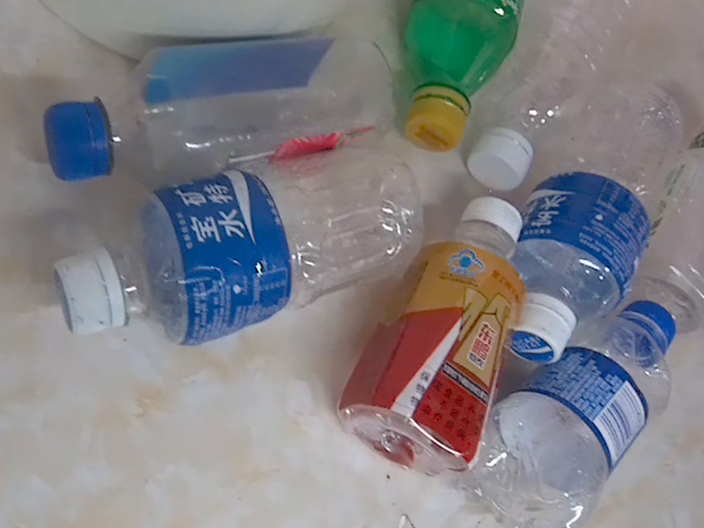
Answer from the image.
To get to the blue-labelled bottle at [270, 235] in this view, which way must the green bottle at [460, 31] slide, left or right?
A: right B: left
B
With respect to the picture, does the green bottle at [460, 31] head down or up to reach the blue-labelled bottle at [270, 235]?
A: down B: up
A
